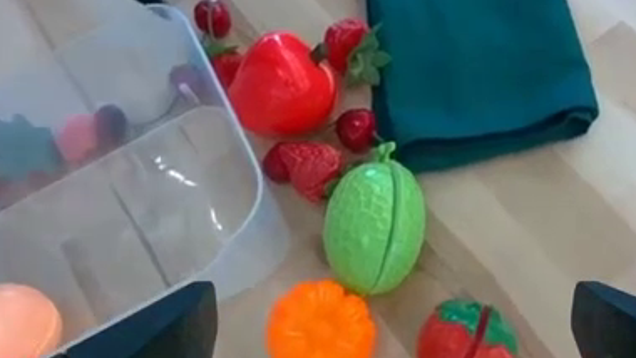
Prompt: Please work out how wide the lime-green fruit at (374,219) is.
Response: Probably around 4.8cm.

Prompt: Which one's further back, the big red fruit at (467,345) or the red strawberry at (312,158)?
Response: Looks like the red strawberry.

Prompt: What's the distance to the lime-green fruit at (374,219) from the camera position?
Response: Close to 25.7cm.

